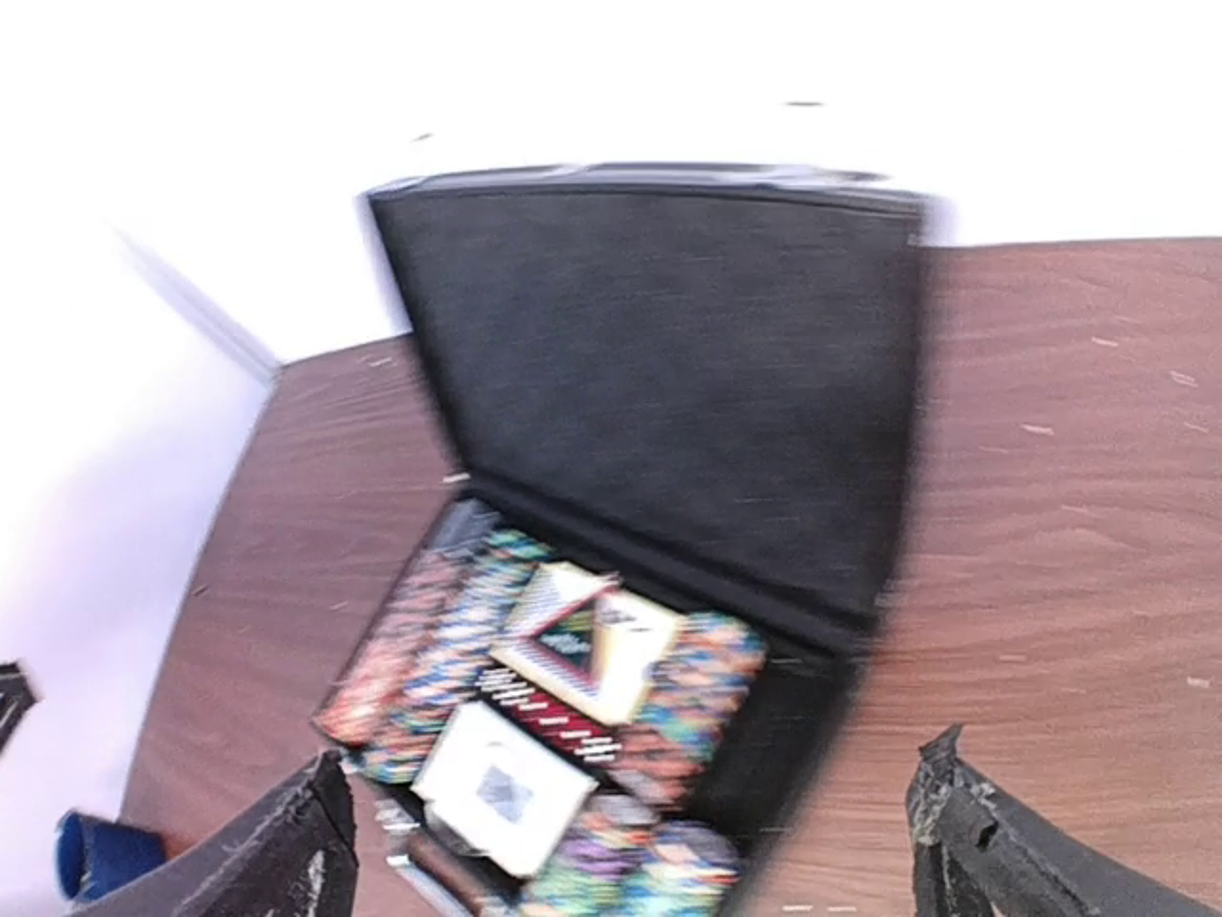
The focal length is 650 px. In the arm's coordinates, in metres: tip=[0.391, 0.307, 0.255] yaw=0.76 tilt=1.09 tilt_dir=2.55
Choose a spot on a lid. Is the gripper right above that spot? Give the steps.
Lid: pixel (669, 352)
Spot straight below the gripper: (825, 832)
Offset right in the image ≈ -0.015 m
Offset up in the image ≈ 0.182 m
Image right, in the arm's axes = (cos(yaw), sin(yaw)) = (cos(0.76), sin(0.76)) = (0.725, 0.689)
Image up, in the arm's axes = (-sin(yaw), cos(yaw)) = (-0.689, 0.725)
Move = offset right * image right + offset up * image up = -0.015 * (0.725, 0.689) + 0.182 * (-0.689, 0.725) = (-0.136, 0.122) m
Goal = tip + move = (0.391, 0.307) + (-0.136, 0.122) = (0.255, 0.429) m
Distance to move = sqrt((-0.136)^2 + 0.122^2) = 0.183 m
Lined up (within 0.02 m)? 0.183 >= 0.02, so no
